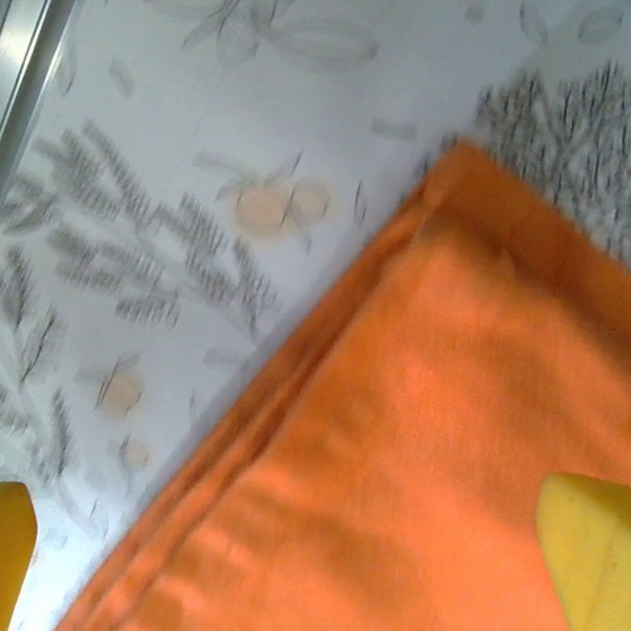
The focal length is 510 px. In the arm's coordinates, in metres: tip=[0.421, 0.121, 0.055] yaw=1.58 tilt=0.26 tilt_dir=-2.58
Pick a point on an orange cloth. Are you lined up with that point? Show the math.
Orange cloth: pixel (484, 355)
Where the gripper would land: (298, 426)
Error right in the picture ~ 0.041 m
Error up in the picture ~ 0.021 m
Picture right, in the arm's axes = (cos(yaw), sin(yaw)) = (cos(1.58), sin(1.58)) = (-0.009, 1.000)
Picture up, in the arm's axes = (-sin(yaw), cos(yaw)) = (-1.000, -0.009)
Move = error right * picture right + error up * picture up = 0.041 * (-0.009, 1.000) + 0.021 * (-1.000, -0.009) = (-0.021, 0.041) m
New position = tip + move = (0.421, 0.121) + (-0.021, 0.041) = (0.400, 0.162) m
Length of the move = sqrt((-0.021)**2 + 0.041**2) = 0.046 m
Lined up (within 0.02 m)? 0.046 >= 0.02, so no
